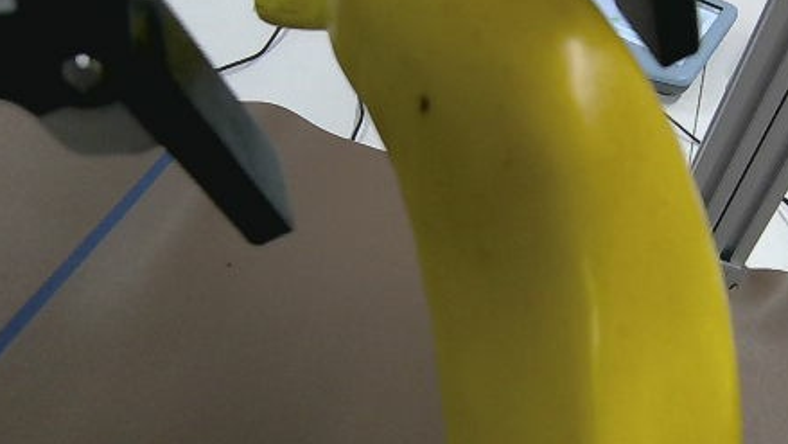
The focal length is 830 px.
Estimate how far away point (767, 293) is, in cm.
62.1
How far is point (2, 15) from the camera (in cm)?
11.6
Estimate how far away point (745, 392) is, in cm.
55.6
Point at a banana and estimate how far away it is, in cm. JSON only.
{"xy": [568, 261], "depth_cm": 10.9}
